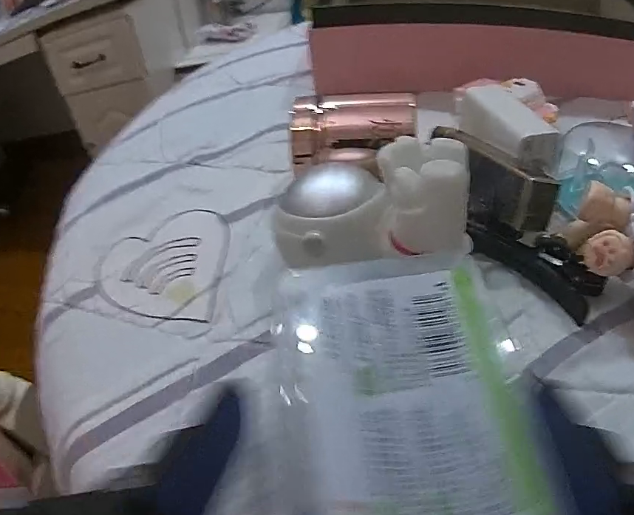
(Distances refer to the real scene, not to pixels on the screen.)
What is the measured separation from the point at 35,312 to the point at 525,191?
1.375 meters

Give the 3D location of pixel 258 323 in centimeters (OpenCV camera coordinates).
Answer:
(-2.0, 2.2, 15.0)

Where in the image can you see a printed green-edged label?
(417,415)

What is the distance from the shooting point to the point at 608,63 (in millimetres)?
217

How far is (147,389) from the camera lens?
0.138 metres

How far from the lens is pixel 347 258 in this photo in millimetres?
140

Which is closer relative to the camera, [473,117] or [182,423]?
[182,423]

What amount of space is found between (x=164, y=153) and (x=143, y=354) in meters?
0.130

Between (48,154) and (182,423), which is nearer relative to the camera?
(182,423)

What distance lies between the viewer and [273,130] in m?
0.238

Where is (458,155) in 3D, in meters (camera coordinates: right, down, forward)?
(0.044, -0.033, 0.138)

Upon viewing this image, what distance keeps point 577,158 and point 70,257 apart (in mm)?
246

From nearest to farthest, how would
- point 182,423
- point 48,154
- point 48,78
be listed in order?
point 182,423 → point 48,78 → point 48,154

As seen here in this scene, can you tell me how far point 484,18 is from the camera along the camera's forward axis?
0.218m

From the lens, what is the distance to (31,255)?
4.377 feet

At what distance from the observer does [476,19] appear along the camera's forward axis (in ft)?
0.720

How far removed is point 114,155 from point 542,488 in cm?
26.3

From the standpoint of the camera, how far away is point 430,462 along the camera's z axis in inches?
3.25
